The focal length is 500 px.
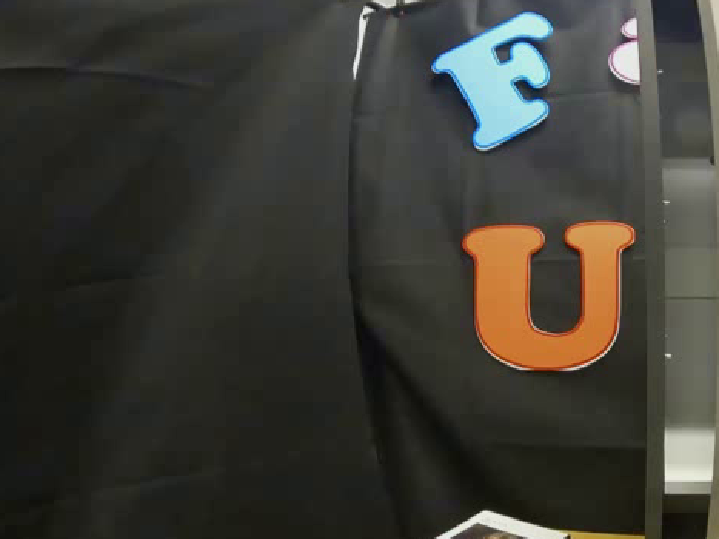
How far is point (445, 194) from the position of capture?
939mm

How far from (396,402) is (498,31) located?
2.964 ft

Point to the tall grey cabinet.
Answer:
(664, 277)

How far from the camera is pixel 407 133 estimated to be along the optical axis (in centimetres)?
100.5

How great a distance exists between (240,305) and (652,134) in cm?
72.2

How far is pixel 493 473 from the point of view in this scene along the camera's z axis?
2.752ft

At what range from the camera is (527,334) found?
809 millimetres

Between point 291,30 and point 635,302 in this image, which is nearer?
point 635,302

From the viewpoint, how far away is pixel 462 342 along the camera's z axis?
0.882 metres

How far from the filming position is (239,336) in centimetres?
86.0

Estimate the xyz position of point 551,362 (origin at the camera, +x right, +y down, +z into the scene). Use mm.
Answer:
(324, 181, 777)

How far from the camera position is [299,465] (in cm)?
87.6

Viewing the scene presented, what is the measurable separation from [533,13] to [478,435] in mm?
993

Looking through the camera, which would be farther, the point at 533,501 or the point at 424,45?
the point at 424,45

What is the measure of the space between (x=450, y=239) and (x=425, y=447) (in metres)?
0.467

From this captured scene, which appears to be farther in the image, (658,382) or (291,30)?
(291,30)

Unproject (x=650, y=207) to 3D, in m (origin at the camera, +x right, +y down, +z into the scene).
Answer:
(0.209, -0.059, 0.318)

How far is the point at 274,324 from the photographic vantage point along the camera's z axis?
89.9 centimetres
